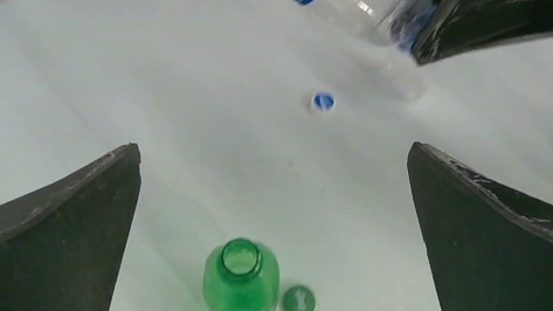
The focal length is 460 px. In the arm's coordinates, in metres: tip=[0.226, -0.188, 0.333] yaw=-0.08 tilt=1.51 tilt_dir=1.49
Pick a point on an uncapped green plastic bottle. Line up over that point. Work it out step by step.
Uncapped green plastic bottle: pixel (242, 288)
Spot straight below the gripper: (267, 306)
Error right in the image: about -0.017 m
Error up in the image: about 0.004 m
Image right, in the arm's axes = (cos(yaw), sin(yaw)) = (cos(-0.08), sin(-0.08)) = (0.997, -0.080)
Image up, in the arm's axes = (-sin(yaw), cos(yaw)) = (0.080, 0.997)
Move = error right * image right + error up * image up = -0.017 * (0.997, -0.080) + 0.004 * (0.080, 0.997) = (-0.017, 0.005) m
Goal = tip + move = (0.226, -0.188) + (-0.017, 0.005) = (0.209, -0.183) m
Length of the move = sqrt((-0.017)^2 + 0.005^2) = 0.018 m
Already lined up (within 0.02 m)? 0.018 < 0.02, so yes
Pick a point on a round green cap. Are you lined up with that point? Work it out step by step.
Round green cap: pixel (298, 302)
Spot straight below the gripper: (267, 306)
Error right in the image: about 0.029 m
Error up in the image: about 0.022 m
Image right, in the arm's axes = (cos(yaw), sin(yaw)) = (cos(-0.08), sin(-0.08)) = (0.997, -0.080)
Image up, in the arm's axes = (-sin(yaw), cos(yaw)) = (0.080, 0.997)
Move = error right * image right + error up * image up = 0.029 * (0.997, -0.080) + 0.022 * (0.080, 0.997) = (0.031, 0.020) m
Goal = tip + move = (0.226, -0.188) + (0.031, 0.020) = (0.257, -0.168) m
Length of the move = sqrt(0.031^2 + 0.020^2) = 0.037 m
Lined up (within 0.02 m)? 0.037 >= 0.02, so no
